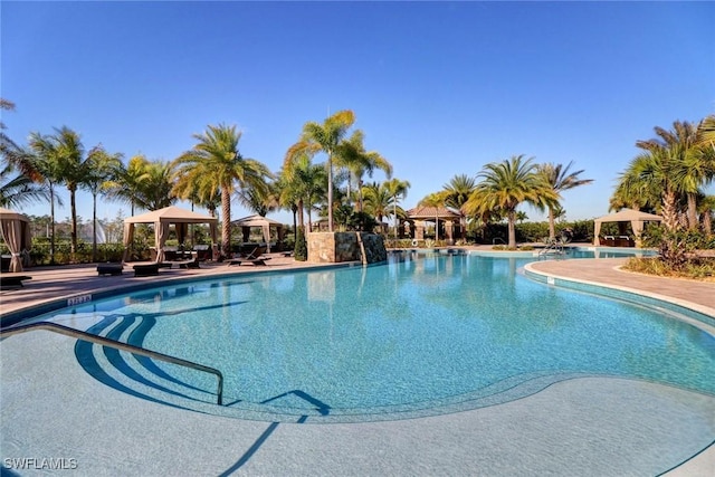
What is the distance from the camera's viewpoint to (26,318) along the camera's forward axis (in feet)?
22.7

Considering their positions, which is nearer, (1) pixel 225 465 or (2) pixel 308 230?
(1) pixel 225 465

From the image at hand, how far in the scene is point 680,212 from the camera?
20453 mm

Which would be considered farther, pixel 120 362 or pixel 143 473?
pixel 120 362

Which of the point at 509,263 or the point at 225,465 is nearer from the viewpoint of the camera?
the point at 225,465

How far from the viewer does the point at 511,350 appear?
5.44m

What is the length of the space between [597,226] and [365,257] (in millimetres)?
20726

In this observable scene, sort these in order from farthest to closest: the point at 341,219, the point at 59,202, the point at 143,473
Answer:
the point at 341,219, the point at 59,202, the point at 143,473

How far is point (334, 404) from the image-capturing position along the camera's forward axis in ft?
12.3

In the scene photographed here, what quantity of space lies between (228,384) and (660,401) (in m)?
4.41

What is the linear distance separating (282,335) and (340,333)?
98 cm

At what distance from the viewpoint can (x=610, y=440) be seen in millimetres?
2775

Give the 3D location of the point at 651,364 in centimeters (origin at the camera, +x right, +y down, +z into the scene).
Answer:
(379, 163, 478)

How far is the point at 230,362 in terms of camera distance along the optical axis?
5.00 metres

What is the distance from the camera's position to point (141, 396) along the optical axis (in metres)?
3.66

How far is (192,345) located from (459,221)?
106 ft

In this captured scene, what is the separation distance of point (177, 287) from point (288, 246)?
57.3 feet

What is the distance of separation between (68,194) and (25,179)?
1818 mm

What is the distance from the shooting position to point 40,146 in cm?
1727

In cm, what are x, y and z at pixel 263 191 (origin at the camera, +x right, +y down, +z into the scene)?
(-519, -258, 2041)

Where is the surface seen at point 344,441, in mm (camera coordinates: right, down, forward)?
(-91, 1439, 2627)

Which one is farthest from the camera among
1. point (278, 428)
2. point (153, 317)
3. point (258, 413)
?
point (153, 317)

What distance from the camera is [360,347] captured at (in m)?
5.59
